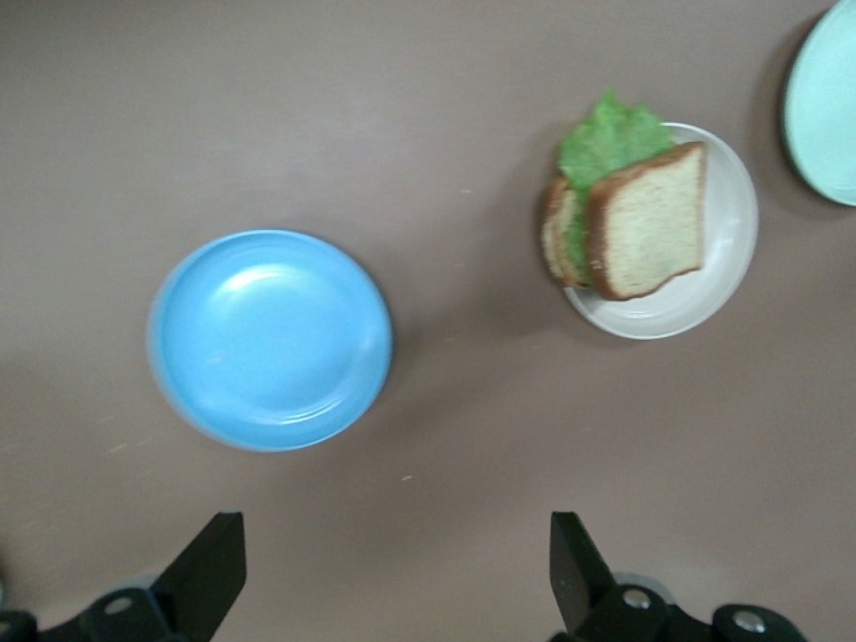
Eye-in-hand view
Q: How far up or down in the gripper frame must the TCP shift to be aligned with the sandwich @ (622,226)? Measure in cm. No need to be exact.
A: 12cm up.
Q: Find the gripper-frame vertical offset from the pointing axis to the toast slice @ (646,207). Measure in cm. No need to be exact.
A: 14cm up.
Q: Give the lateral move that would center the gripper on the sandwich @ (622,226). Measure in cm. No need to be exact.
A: 16cm to the right.
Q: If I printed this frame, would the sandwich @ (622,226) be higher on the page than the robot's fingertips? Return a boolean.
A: True.
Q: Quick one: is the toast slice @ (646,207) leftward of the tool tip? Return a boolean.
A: False
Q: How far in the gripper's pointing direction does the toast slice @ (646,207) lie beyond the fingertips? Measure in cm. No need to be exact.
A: 27cm.
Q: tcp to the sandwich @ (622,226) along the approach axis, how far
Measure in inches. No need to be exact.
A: 10in.
